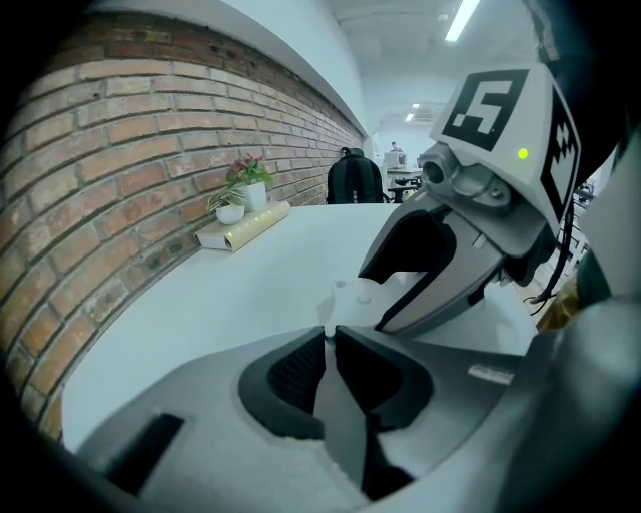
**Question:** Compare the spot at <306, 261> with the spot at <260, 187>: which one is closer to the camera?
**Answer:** The nearer one is the spot at <306, 261>.

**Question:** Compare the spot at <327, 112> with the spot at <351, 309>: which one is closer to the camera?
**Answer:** The nearer one is the spot at <351, 309>.

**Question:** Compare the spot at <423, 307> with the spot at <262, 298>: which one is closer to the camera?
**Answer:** The nearer one is the spot at <423, 307>.

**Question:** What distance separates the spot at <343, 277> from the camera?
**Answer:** Close to 19.0 cm.

